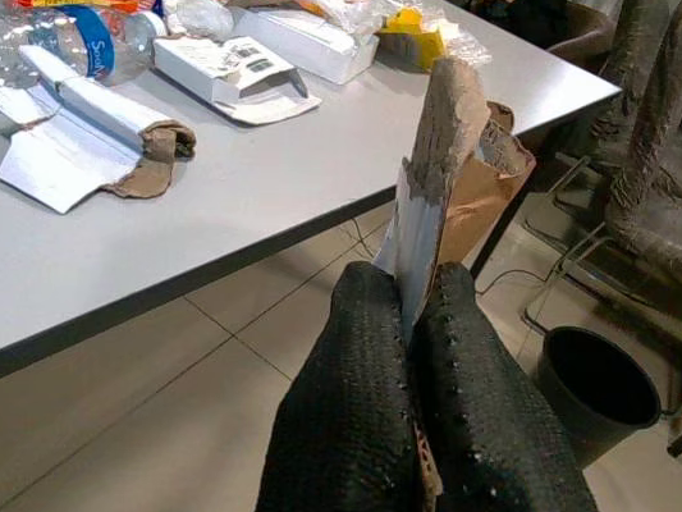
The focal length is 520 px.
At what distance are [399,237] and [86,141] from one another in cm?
27.3

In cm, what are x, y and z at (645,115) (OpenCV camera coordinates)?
(76.6, -35.2, 125.0)

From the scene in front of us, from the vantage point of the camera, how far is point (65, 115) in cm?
30.6

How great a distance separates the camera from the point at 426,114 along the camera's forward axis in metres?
0.086

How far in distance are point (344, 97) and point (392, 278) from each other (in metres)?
0.440

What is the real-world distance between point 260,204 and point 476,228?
246 mm

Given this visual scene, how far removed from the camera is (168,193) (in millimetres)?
308

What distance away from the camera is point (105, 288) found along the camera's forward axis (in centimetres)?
24.2

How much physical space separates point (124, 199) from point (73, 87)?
7.2 cm

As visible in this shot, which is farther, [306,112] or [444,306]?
[306,112]

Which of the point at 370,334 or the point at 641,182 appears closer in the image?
the point at 370,334

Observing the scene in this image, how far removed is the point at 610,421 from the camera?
919 mm

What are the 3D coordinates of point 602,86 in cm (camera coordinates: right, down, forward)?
(47.6, -30.9, 90.9)

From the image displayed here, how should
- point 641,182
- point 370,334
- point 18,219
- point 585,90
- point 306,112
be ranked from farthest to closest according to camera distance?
point 641,182, point 585,90, point 306,112, point 18,219, point 370,334

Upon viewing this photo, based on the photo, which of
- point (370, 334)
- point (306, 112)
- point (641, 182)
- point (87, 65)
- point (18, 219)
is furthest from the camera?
point (641, 182)

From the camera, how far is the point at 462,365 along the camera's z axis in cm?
6.5

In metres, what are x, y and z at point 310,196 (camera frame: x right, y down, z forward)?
(-0.021, -0.041, 0.352)

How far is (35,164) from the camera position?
27.6cm

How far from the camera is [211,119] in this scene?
1.278 feet

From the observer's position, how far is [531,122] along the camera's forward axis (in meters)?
0.614

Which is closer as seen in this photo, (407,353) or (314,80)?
(407,353)

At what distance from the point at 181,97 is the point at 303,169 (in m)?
0.118

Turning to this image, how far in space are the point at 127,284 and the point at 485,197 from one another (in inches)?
7.99
